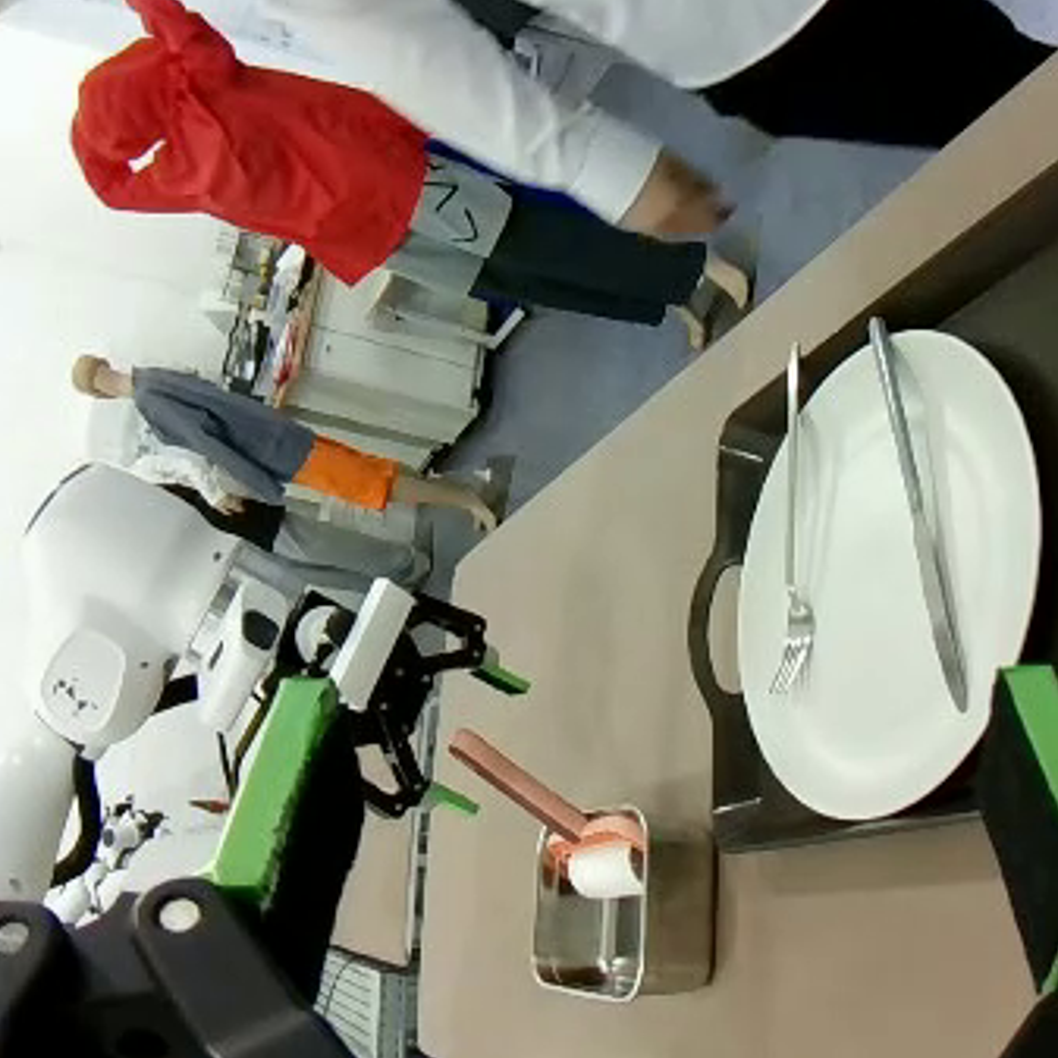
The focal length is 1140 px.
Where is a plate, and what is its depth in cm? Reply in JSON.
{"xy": [864, 736], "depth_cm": 56.3}
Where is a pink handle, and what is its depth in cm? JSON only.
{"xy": [566, 820], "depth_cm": 72.7}
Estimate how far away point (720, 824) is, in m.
0.653
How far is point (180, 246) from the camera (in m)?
5.190
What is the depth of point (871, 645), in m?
0.583
